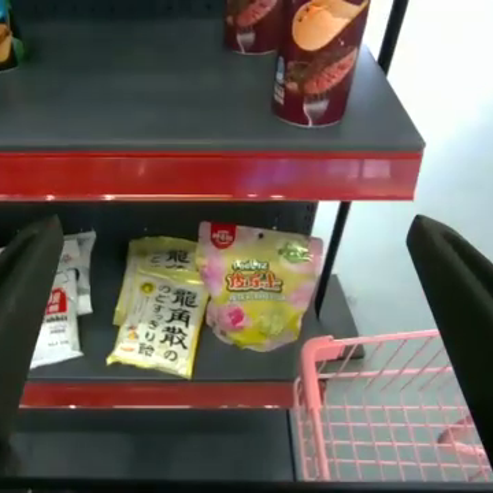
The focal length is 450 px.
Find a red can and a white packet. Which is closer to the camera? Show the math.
Red can: pixel (326, 22), depth ~ 33.1 cm
White packet: pixel (85, 238), depth ~ 84.7 cm
Comparison: 33.1 < 84.7
Closer to the camera: red can
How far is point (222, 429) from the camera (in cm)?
101.6
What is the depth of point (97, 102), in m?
0.431
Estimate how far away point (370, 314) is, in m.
1.445
